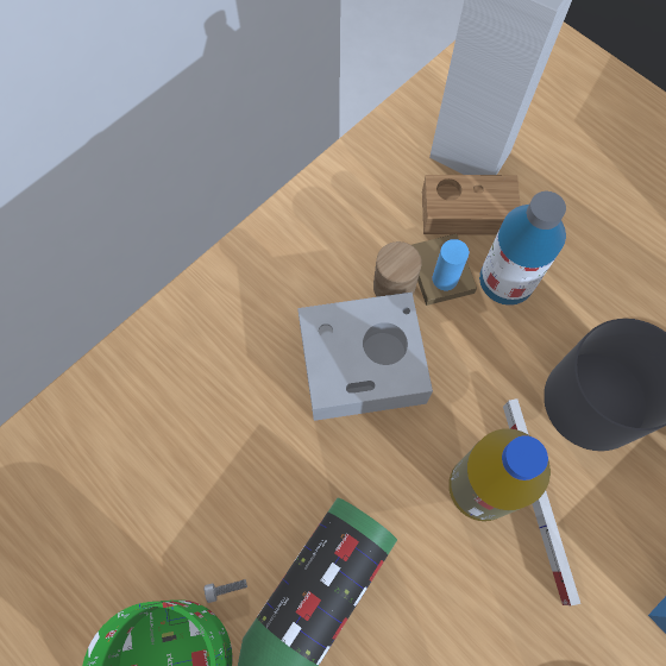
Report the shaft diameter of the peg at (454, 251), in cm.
2.6

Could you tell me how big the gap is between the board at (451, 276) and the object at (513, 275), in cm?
0.9

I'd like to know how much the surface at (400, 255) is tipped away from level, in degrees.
0

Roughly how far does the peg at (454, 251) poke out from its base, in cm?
6.0

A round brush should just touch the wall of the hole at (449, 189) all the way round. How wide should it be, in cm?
2.7

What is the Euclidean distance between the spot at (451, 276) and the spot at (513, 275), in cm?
5.8

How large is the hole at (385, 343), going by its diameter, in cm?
4.2

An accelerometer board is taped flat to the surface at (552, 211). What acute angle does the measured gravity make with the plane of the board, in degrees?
90

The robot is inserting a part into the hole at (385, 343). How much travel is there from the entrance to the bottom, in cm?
2.8

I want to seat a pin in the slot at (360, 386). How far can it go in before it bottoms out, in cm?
1.8

